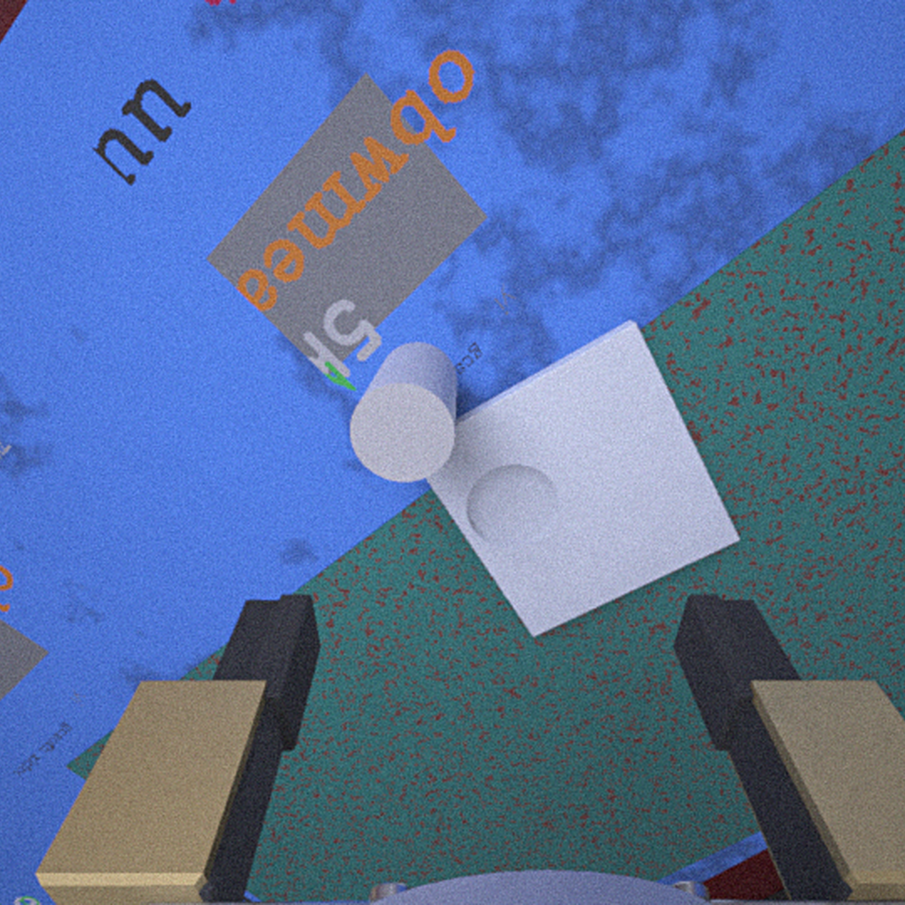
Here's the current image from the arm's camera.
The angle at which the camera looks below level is 69 degrees.
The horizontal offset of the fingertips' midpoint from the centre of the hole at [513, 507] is 1.4 in.
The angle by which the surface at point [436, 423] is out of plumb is 90 degrees.
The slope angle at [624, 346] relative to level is 0 degrees.
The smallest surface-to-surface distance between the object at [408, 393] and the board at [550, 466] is 0.2 in.
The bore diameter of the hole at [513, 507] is 1.6 in.
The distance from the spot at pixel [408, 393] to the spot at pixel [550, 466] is 3.6 in.
